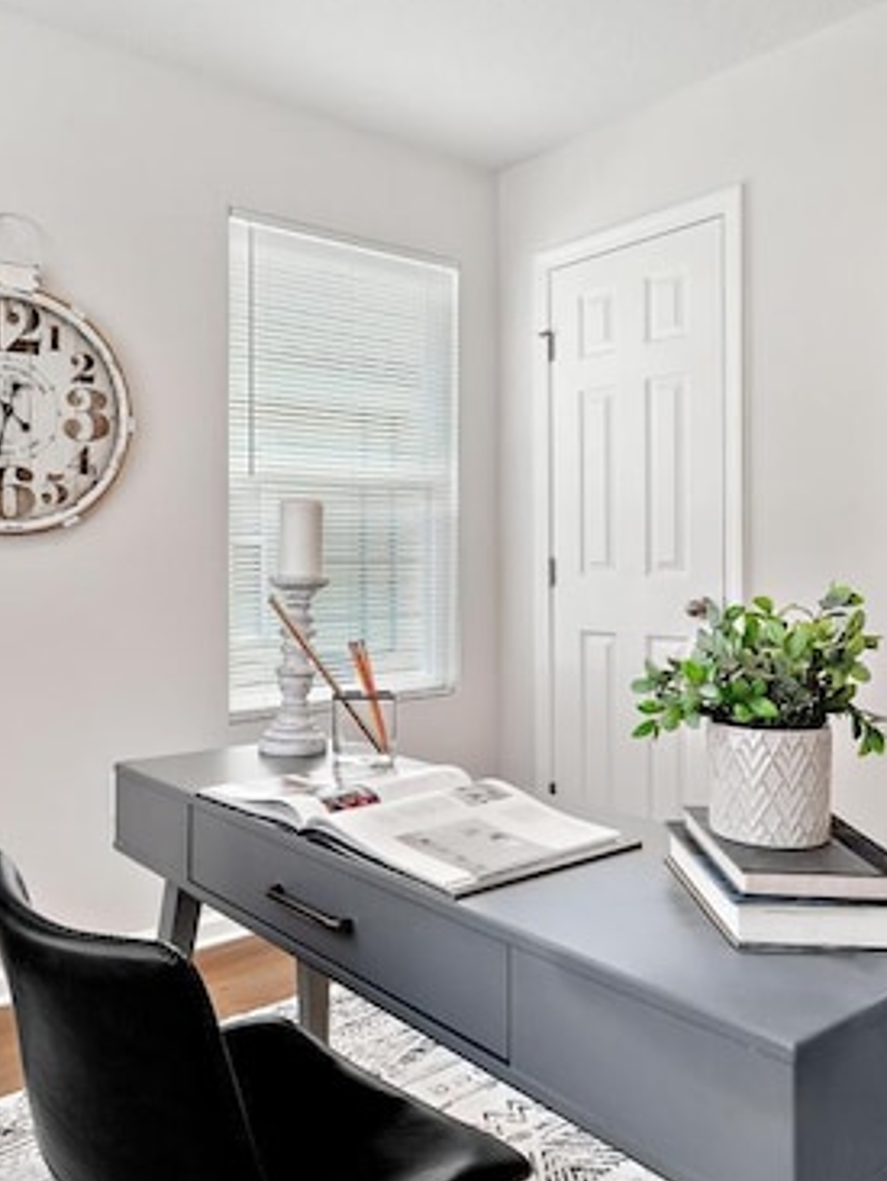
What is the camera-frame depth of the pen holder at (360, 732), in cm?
182.0
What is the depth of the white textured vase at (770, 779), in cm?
114.7
